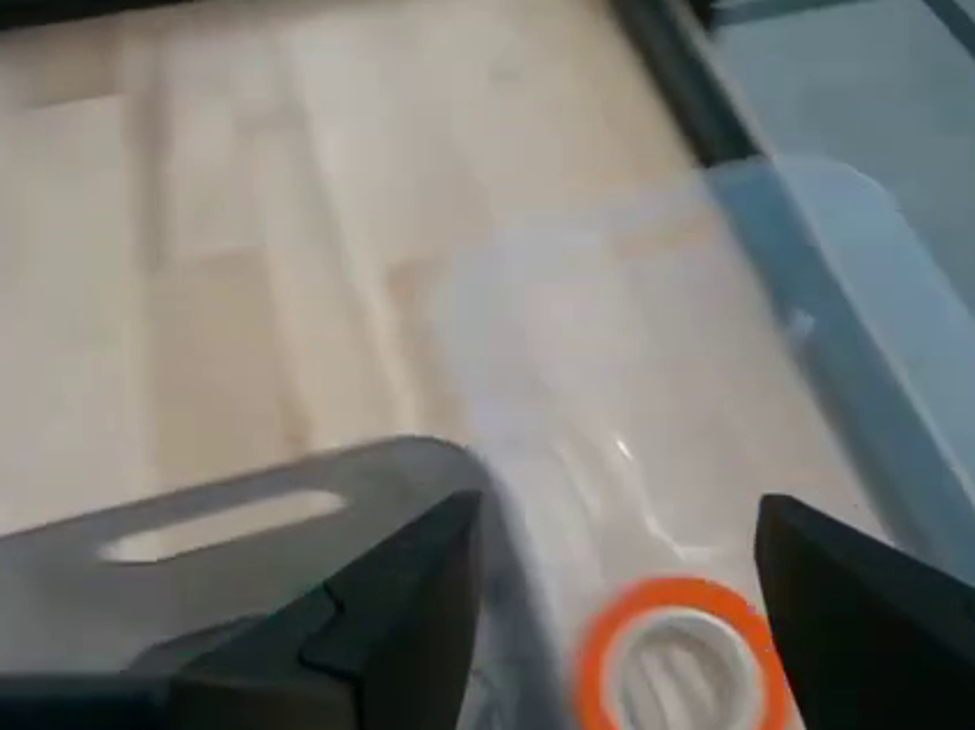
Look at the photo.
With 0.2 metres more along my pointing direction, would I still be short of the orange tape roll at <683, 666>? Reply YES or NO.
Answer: NO
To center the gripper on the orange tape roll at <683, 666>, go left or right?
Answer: Right
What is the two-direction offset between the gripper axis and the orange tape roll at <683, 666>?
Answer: 0.029 metres right; 0.105 metres down
